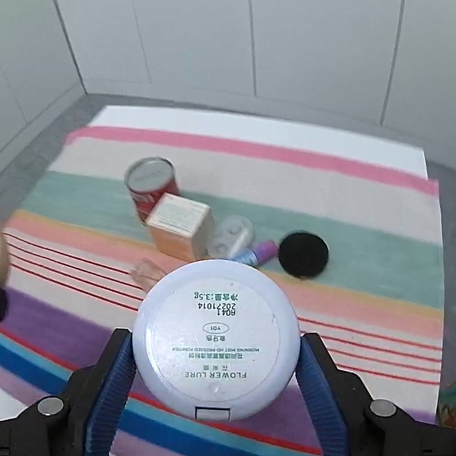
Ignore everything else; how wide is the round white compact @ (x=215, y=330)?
roughly 5.4 centimetres
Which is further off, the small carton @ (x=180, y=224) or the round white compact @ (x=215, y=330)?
the small carton
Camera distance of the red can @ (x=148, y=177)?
roughly 37.6 centimetres
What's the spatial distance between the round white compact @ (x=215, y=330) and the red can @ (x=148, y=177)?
roughly 29.5 centimetres
